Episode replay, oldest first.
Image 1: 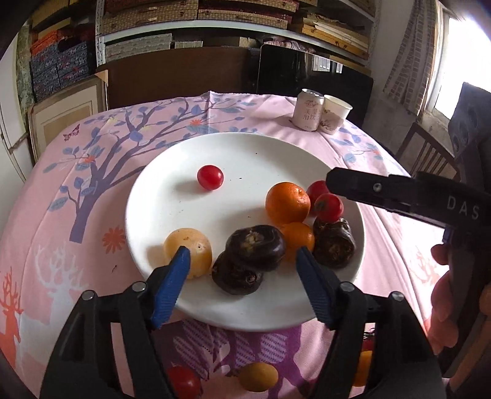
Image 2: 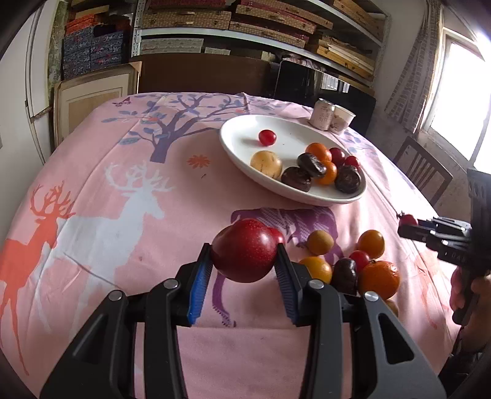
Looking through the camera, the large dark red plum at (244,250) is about 9.6 centimeters away.
